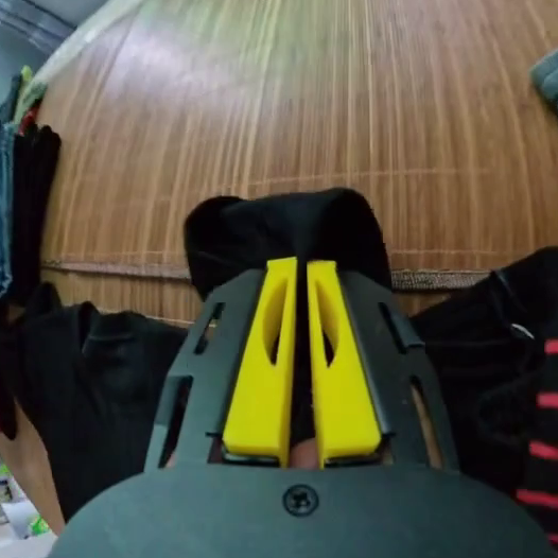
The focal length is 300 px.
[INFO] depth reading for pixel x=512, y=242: 0.150 meters.
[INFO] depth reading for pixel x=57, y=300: 0.386 meters.
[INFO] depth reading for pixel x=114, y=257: 0.315 meters.
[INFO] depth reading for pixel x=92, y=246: 0.342 meters.
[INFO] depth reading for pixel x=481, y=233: 0.160 meters.
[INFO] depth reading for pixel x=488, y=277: 0.152 meters.
